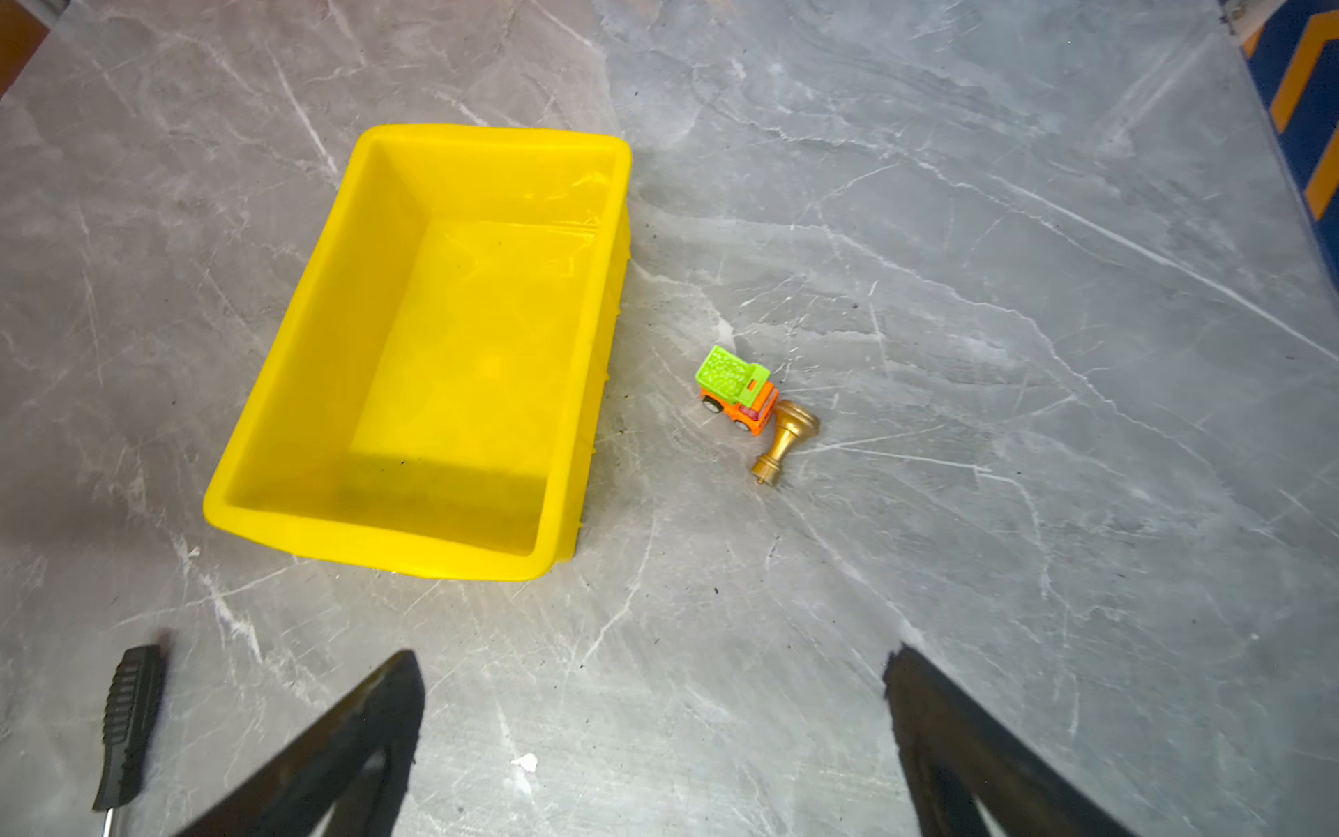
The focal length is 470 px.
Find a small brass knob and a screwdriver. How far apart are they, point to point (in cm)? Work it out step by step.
Small brass knob: pixel (797, 425), depth ≈ 27.1 cm
Screwdriver: pixel (137, 684), depth ≈ 26.6 cm
Difference in the image plane ≈ 40.0 cm
Depth difference = 27.1 - 26.6 = 0.5 cm
Distance = √(difference in the image plane² + depth difference²) = √(40.0² + 0.5²) = 40.0 cm
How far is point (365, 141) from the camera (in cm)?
30.3
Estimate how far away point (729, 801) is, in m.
0.237
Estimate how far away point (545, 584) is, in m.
0.277
